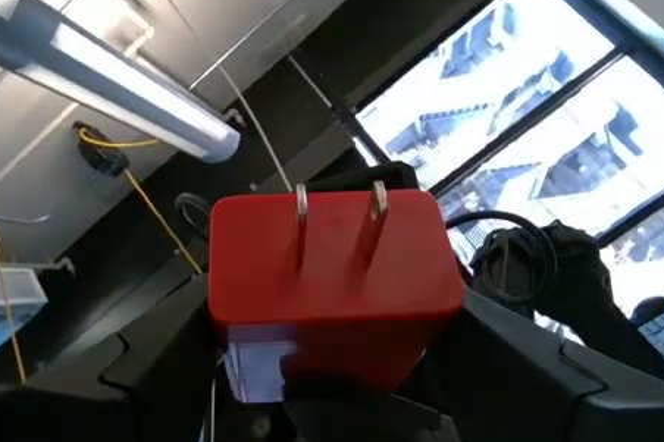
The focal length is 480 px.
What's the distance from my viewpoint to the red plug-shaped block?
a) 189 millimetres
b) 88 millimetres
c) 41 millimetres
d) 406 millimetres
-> b
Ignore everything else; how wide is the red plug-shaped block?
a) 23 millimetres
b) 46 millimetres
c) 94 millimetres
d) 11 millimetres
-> b
